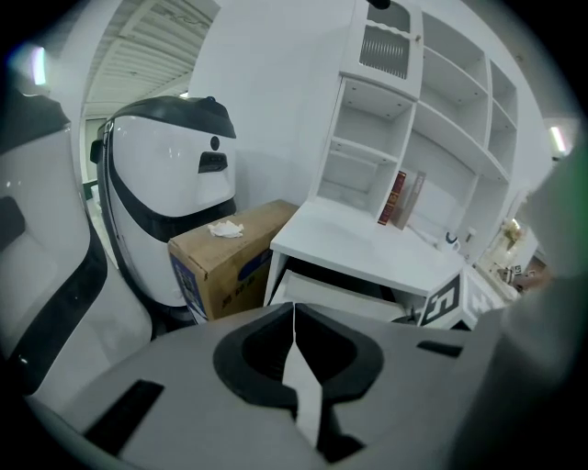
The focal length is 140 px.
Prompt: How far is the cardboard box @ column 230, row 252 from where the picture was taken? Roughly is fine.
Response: 31 cm

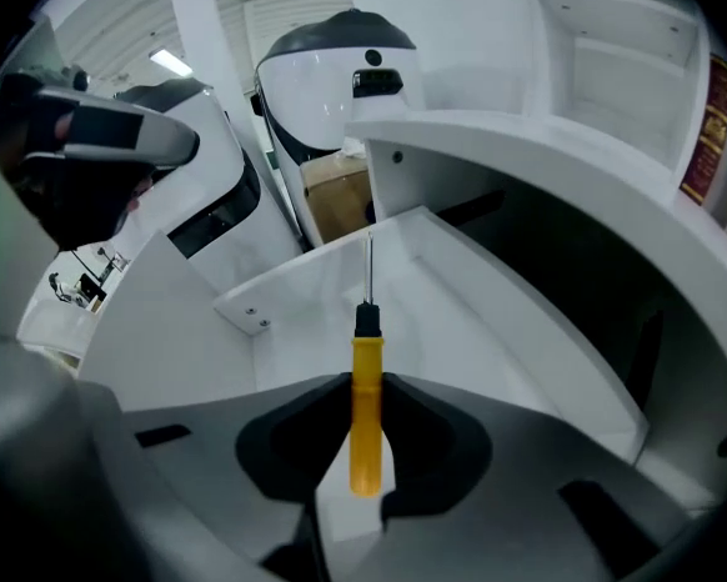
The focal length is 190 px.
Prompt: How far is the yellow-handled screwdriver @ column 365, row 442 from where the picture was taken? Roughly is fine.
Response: 10 cm

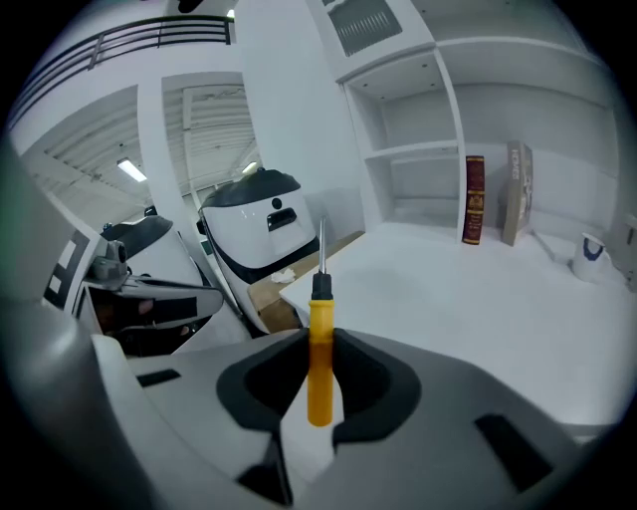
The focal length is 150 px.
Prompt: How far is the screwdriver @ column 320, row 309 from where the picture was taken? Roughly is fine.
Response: 11 cm

